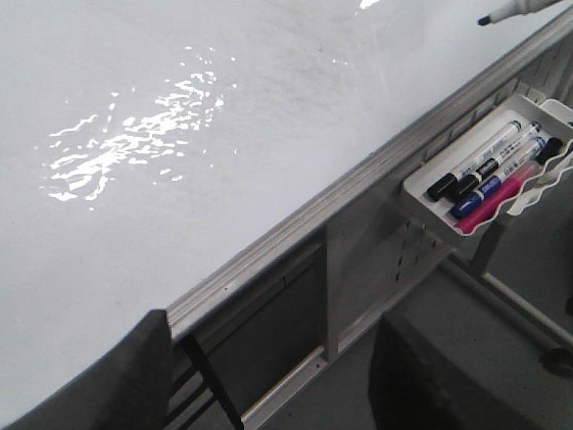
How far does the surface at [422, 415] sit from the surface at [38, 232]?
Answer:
234 millimetres
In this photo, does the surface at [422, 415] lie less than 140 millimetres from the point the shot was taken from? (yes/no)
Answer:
Yes
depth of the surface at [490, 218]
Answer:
513 millimetres
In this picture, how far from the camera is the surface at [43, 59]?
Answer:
254 millimetres
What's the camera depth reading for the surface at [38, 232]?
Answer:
262 millimetres
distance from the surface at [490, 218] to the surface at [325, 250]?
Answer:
176 millimetres
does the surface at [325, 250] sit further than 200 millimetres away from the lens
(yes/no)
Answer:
Yes
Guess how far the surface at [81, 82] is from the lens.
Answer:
264 millimetres
